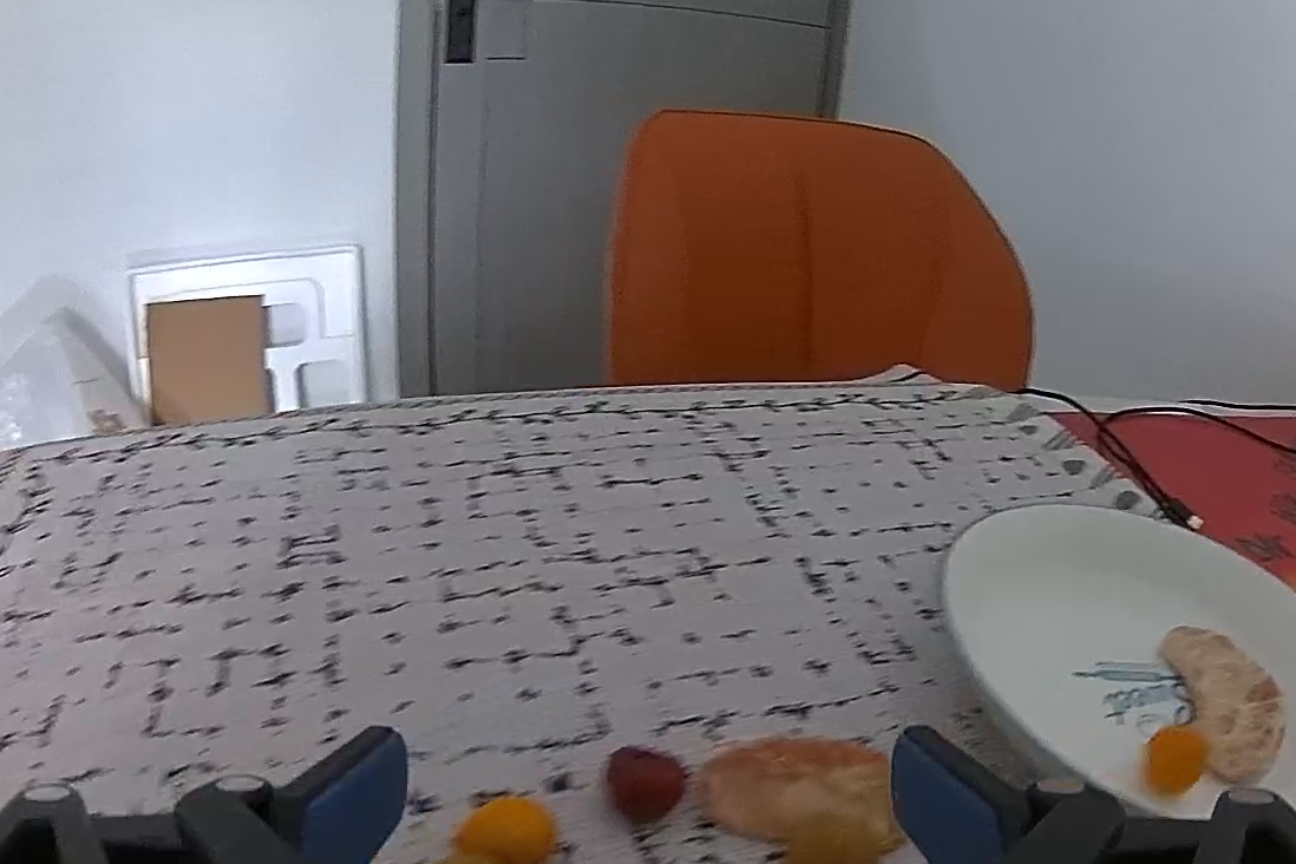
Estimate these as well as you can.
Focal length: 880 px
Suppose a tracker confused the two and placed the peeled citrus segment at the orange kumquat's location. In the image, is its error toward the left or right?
left
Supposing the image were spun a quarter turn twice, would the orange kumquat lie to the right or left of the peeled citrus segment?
right
